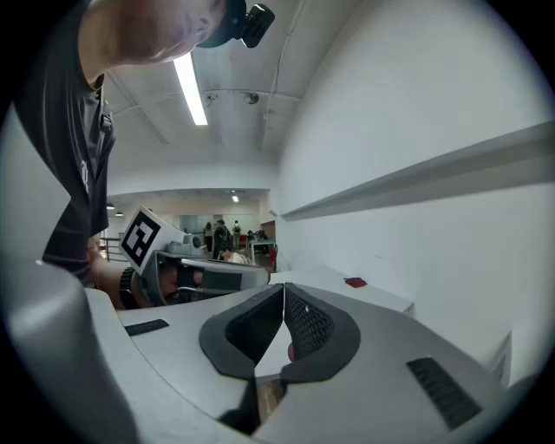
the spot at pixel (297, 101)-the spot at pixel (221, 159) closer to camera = spot at pixel (297, 101)
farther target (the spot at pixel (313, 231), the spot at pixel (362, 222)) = spot at pixel (313, 231)
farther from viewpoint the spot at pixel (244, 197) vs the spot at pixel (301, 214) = spot at pixel (244, 197)
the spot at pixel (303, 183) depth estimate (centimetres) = 147
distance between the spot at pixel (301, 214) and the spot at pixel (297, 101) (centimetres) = 168
